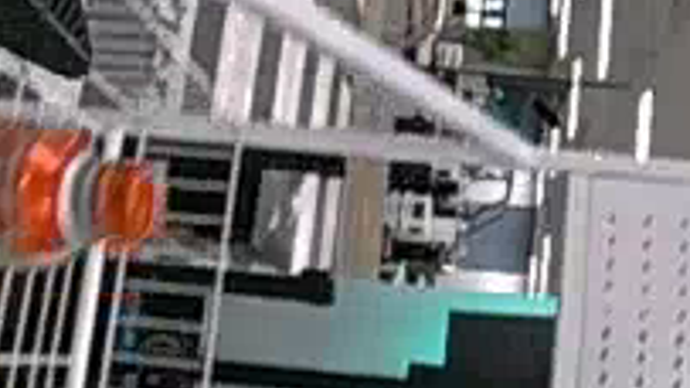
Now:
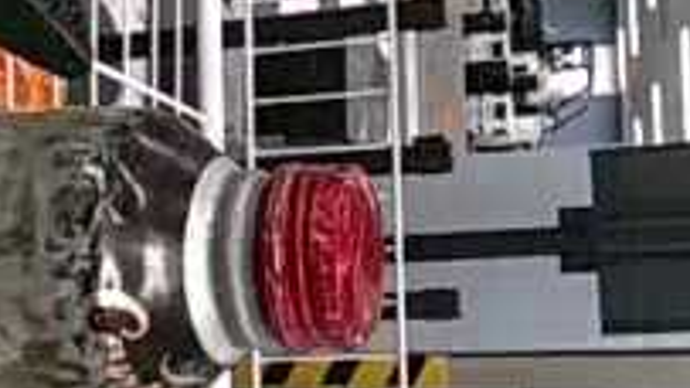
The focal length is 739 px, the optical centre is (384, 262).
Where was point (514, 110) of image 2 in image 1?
[433, 211]
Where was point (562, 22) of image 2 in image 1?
hidden
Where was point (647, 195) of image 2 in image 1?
[490, 359]
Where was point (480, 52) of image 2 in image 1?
[409, 152]
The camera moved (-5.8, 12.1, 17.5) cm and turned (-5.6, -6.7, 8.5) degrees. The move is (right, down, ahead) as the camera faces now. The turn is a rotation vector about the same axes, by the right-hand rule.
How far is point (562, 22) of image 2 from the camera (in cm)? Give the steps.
Same point in image 1: hidden, so can't triangulate
Depth ≈ 898.3 cm
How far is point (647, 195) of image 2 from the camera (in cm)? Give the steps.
Same point in image 1: (490, 359)
Lens distortion: small
With the camera's turn undone = (490, 359) rotated by (5.6, 6.7, -8.5) degrees = (587, 264)
Disparity in y = 264 - 195 = 69 px
Pixels from centre = 264 - 262 = 2 px
Depth = (focal length × move down - pixels from centre × move ahead) / disparity = (739 × 12.1 - 2 × 17.5) / 69 = (8941.9 - 35) / 69 = 8906.9 / 69 = 129.1 cm
